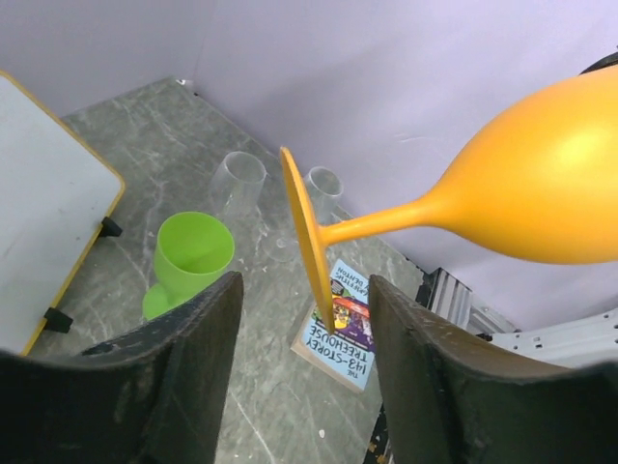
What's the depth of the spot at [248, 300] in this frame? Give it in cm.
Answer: Around 59.2 cm.
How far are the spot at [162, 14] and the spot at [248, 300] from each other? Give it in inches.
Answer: roughly 20.2 in
